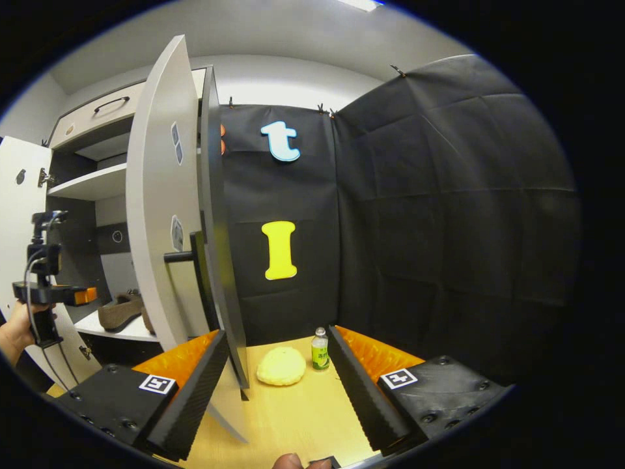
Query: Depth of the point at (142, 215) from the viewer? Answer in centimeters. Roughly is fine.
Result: 11 centimeters
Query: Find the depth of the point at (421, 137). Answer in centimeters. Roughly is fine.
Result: 63 centimeters
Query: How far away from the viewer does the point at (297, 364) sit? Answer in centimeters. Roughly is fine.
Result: 62 centimeters
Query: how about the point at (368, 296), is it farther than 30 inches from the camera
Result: yes
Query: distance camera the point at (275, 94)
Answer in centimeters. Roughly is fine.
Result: 103 centimeters
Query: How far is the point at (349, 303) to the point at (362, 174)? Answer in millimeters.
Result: 790 millimeters
